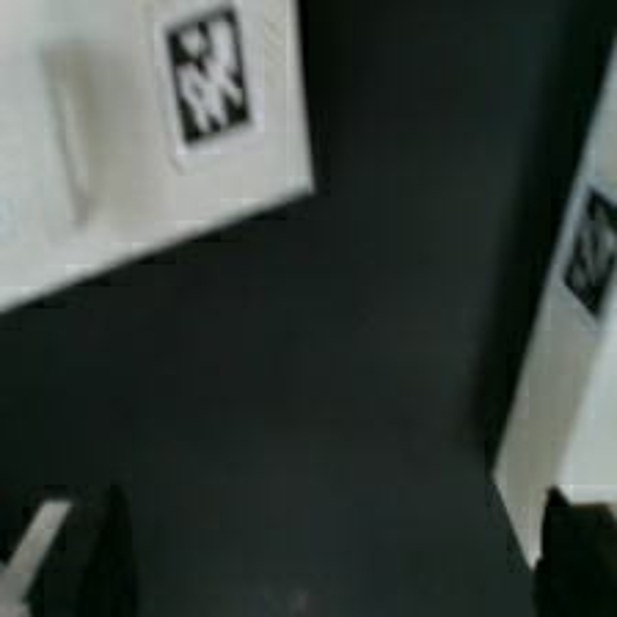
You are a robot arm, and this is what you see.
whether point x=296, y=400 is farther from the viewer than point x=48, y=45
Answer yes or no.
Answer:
Yes
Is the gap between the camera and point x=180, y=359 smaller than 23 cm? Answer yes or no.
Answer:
Yes
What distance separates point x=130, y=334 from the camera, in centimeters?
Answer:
Looks like 15 cm.
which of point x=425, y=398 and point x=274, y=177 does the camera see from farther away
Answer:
Point x=425, y=398 is further.
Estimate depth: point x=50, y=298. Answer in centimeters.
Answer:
That's 15 cm.
